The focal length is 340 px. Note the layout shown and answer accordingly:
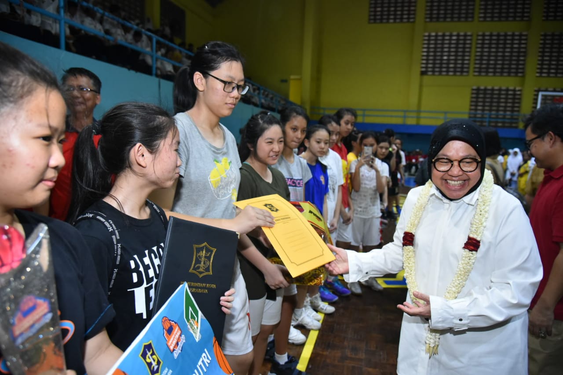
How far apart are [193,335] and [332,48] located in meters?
14.6

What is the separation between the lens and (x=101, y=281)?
87cm

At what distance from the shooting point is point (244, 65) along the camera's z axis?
163cm

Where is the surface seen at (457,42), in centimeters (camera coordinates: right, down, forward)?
(656, -539, 1270)

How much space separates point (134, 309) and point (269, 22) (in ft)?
47.7

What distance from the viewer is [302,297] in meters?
2.79

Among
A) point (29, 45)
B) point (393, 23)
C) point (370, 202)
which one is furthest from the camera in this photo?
point (393, 23)

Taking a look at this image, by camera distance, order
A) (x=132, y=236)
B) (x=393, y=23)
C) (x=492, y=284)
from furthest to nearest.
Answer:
1. (x=393, y=23)
2. (x=492, y=284)
3. (x=132, y=236)

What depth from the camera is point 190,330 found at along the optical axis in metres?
0.87

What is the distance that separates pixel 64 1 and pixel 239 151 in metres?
3.02

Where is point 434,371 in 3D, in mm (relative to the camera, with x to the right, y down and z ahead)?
(609, 733, 1355)

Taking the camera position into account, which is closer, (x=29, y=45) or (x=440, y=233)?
(x=440, y=233)

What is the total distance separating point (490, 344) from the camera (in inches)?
50.6

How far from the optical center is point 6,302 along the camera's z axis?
45cm

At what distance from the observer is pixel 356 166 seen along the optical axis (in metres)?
3.88

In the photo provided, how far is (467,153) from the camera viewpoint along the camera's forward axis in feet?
4.16

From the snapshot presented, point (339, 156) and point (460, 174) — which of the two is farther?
point (339, 156)

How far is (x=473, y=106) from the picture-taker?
43.0 feet

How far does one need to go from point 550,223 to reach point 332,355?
1649 millimetres

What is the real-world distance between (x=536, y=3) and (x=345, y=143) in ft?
40.5

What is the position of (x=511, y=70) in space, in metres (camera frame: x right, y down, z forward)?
(8.51, -4.31, 12.59)

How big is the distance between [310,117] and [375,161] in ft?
32.1
